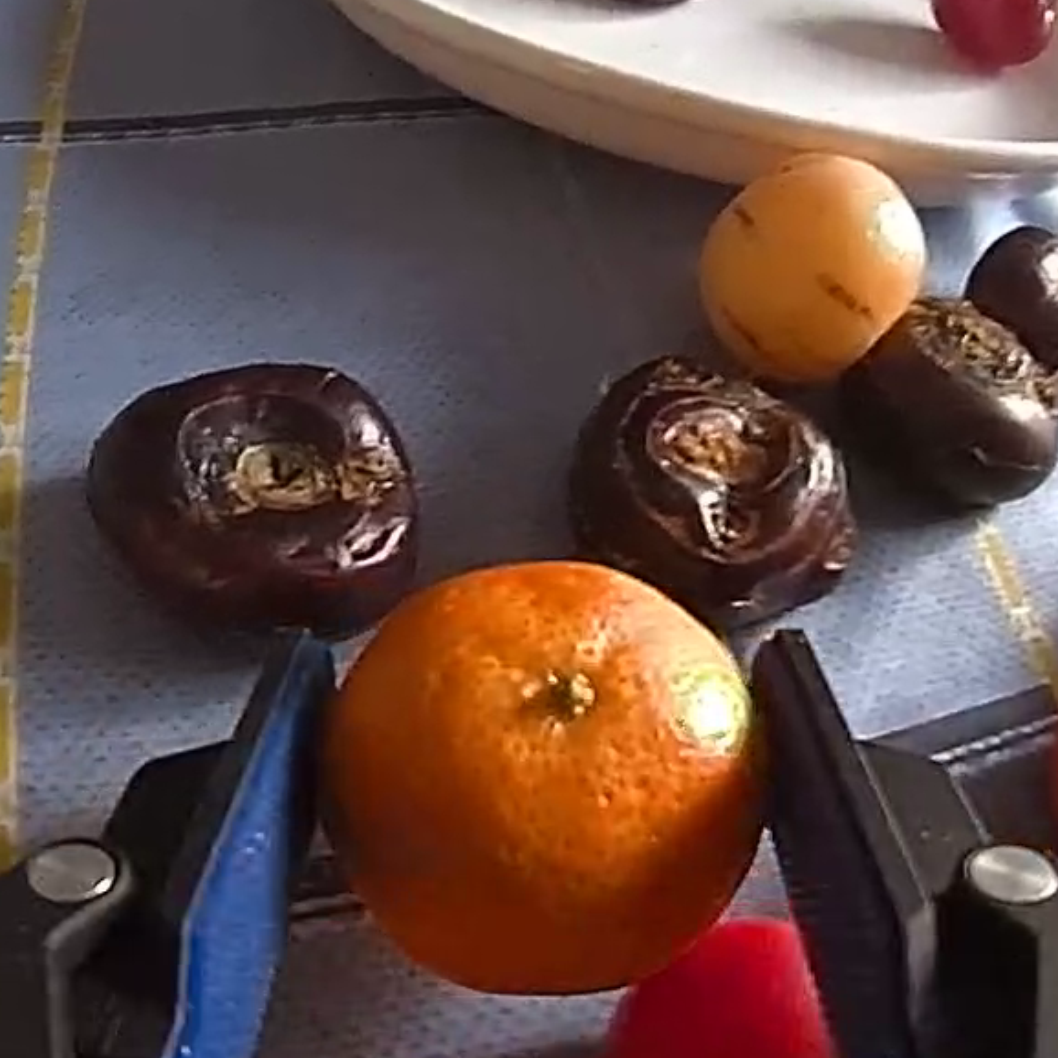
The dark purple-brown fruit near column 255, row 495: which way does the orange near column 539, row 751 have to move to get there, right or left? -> left
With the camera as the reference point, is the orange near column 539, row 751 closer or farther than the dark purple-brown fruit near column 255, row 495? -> closer
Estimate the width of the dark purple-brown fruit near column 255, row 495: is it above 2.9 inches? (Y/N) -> N
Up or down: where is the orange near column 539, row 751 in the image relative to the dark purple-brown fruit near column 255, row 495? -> down
